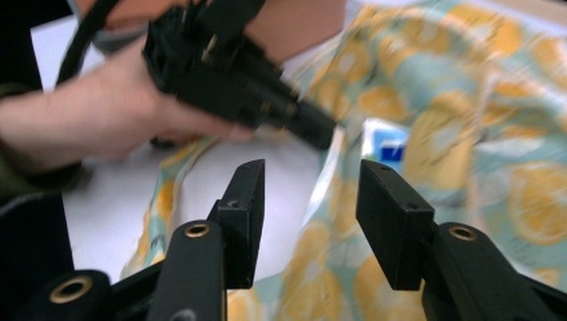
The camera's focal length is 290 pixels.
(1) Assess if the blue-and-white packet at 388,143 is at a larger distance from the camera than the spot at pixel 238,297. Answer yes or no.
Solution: Yes.
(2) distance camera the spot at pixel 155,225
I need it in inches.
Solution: 7.9 in, roughly.
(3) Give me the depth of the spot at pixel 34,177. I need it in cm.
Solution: Close to 21.7 cm.
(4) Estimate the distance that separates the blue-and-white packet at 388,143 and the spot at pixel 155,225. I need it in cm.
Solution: Somewhere around 17.6 cm.
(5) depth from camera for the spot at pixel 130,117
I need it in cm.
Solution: That's 18.2 cm.
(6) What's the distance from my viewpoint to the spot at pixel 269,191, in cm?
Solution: Depth: 21.4 cm.
